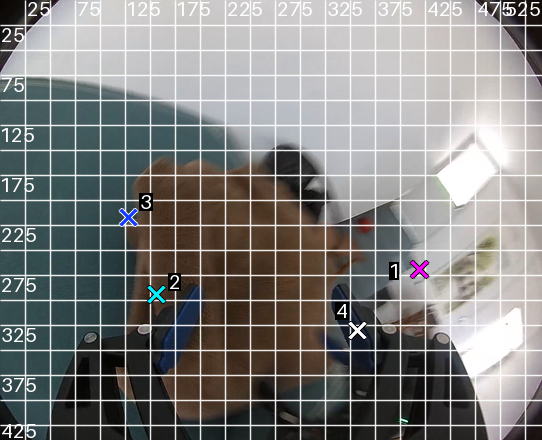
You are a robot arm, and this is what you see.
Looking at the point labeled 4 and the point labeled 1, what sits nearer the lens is the point labeled 4.
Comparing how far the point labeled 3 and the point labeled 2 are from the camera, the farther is the point labeled 3.
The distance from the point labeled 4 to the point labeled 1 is 337.0 centimeters.
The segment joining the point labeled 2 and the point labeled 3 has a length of 12.6 centimeters.
